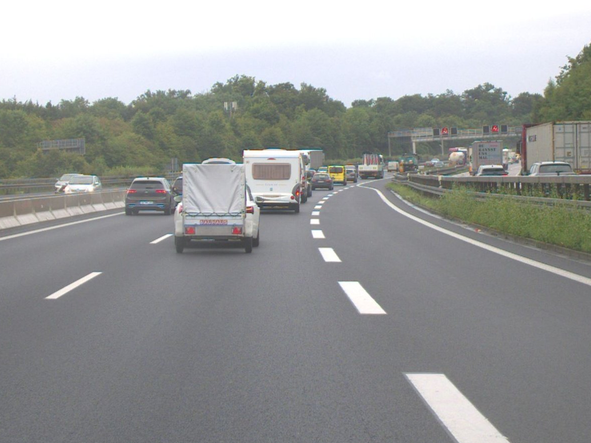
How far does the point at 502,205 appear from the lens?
170 feet

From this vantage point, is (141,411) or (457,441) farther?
(141,411)

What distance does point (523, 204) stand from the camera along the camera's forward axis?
4645 centimetres

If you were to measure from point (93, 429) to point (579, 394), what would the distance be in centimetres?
382

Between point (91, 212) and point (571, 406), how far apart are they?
51.7m

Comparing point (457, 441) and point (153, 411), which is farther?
point (153, 411)

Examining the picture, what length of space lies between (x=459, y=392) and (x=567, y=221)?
25.9 meters

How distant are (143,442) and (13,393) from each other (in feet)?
7.89

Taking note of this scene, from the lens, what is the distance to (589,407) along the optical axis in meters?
11.6

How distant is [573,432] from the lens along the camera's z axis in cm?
1060

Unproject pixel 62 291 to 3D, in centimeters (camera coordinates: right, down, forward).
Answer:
(-313, 93, 2288)

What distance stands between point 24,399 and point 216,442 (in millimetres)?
2380

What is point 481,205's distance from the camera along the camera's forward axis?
5834 cm

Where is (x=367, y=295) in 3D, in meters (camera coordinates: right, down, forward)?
(0.94, 0.96, 22.40)

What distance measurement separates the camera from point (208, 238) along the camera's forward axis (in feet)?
112

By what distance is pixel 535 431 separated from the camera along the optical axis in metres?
10.6

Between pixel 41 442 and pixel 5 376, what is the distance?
10.5 ft

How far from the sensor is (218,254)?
3338 cm

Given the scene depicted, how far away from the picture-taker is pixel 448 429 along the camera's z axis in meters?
10.5

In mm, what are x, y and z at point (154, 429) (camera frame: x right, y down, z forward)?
(-854, 1254, 10356)
